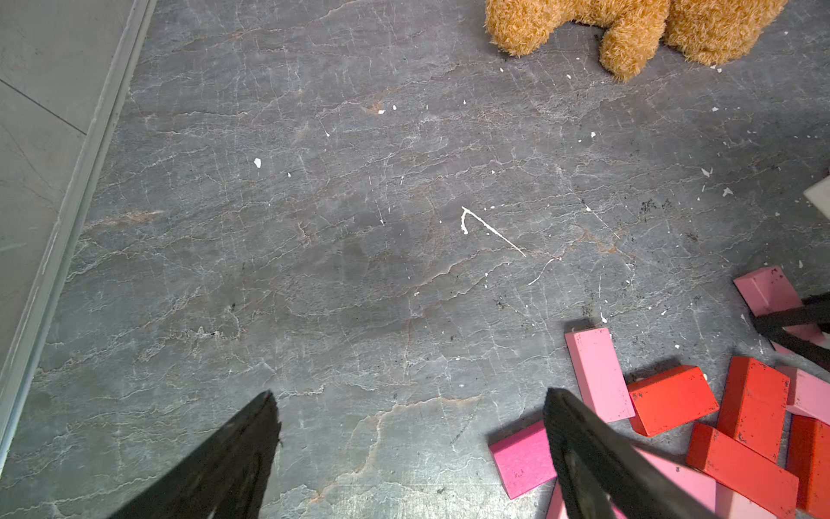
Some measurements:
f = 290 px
Input: What's the forward offset of the light pink block at [753, 285] from the fingertips along the tool axis? Use cm. Digits only.
Output: 13.3
Input: right shift needed to reach the light pink block at [753, 285]?
Output: yes
Input: From the wrist camera, does the red block at [672, 397] show up left or right of the gripper?
Output: right
Input: how far is the red block at [672, 397] in front of gripper along the direction its pointing
Use cm. Digits only.
Output: 7.9
